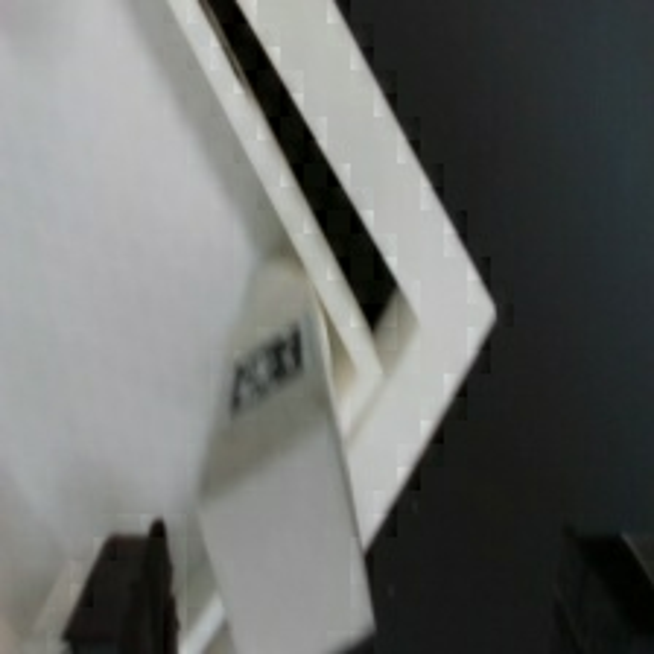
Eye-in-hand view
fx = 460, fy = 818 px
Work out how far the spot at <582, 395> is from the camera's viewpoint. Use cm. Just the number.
20.7
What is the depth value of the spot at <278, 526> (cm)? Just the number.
10.8
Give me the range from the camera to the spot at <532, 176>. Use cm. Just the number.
18.7
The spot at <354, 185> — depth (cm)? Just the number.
15.1
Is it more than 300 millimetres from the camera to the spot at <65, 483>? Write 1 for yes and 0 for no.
0
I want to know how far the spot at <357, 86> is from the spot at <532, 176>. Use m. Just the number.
0.085
